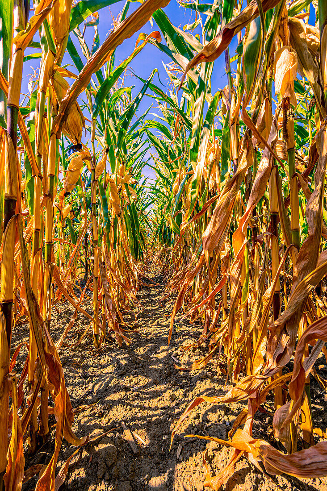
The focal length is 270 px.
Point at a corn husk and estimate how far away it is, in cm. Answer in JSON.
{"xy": [73, 113], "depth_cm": 85.1}
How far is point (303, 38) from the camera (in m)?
0.577
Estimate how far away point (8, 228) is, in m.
0.540
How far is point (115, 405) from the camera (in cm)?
94.5
